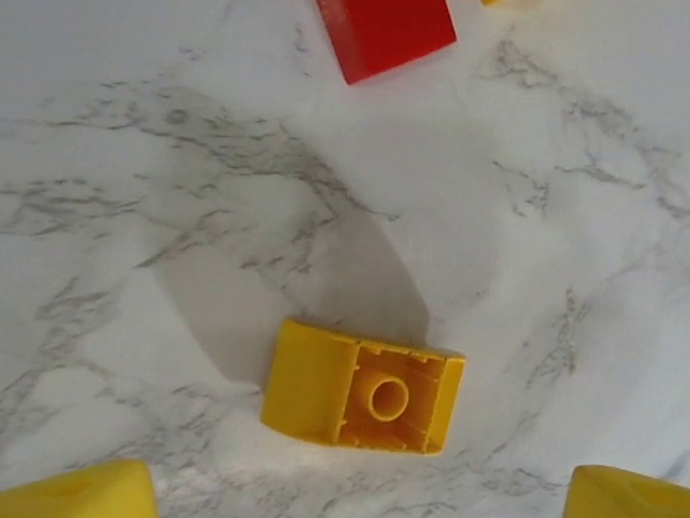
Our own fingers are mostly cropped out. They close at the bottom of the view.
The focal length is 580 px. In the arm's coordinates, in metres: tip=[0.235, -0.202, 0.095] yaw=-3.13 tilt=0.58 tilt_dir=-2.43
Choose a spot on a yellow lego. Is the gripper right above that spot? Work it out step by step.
Yellow lego: at (342, 390)
Where the gripper would land: (234, 372)
Error right in the picture ~ 0.024 m
Error up in the picture ~ -0.002 m
Picture right, in the arm's axes = (cos(yaw), sin(yaw)) = (cos(-3.13), sin(-3.13)) = (-1.000, -0.012)
Picture up, in the arm's axes = (-sin(yaw), cos(yaw)) = (0.012, -1.000)
Move = error right * picture right + error up * picture up = 0.024 * (-1.000, -0.012) + (-0.002) * (0.012, -1.000) = (-0.024, 0.002) m
Target = tip + move = (0.235, -0.202) + (-0.024, 0.002) = (0.211, -0.200) m
Distance to move = sqrt((-0.024)**2 + 0.002**2) = 0.024 m
Lined up (within 0.02 m)? 0.024 >= 0.02, so no
